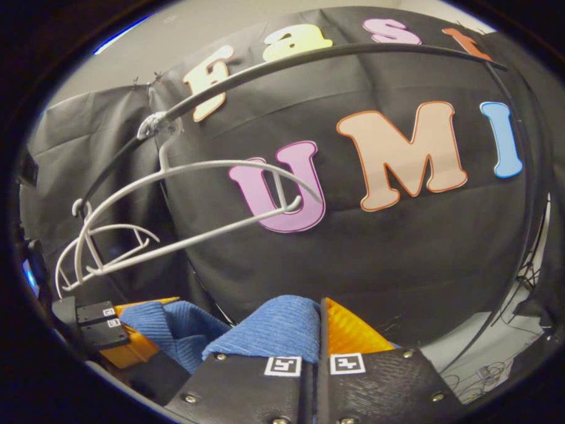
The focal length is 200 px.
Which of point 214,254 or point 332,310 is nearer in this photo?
point 332,310

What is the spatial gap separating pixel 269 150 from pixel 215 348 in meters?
0.58

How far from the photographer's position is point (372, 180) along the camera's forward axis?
1.640 feet

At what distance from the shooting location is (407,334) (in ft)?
1.95

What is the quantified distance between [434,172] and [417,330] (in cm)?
76.6

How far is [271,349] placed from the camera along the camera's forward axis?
7.0cm

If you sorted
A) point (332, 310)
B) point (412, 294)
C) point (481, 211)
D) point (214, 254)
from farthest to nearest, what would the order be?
point (214, 254)
point (412, 294)
point (481, 211)
point (332, 310)

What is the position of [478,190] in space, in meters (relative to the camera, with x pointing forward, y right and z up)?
(0.388, 0.597, 0.088)

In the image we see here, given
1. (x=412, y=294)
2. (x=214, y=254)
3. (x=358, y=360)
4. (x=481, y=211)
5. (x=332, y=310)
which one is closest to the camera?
(x=358, y=360)

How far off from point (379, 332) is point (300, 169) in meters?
0.80

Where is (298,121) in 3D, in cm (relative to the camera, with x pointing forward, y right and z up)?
(52.0, 3.6, 29.7)

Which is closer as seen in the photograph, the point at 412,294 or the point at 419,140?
the point at 419,140

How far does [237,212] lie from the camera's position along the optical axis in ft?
2.22

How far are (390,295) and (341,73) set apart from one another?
0.84 m

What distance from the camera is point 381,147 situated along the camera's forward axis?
45.5 cm

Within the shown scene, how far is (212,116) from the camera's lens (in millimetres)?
599

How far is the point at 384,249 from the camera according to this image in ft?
1.81

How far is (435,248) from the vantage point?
48.7 centimetres

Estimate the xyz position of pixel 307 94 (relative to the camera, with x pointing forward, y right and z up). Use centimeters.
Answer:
(48.3, 5.5, 38.8)

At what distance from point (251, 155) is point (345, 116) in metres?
0.31

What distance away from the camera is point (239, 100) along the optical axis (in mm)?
549

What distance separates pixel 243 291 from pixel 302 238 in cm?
35.9

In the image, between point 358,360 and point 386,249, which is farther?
point 386,249
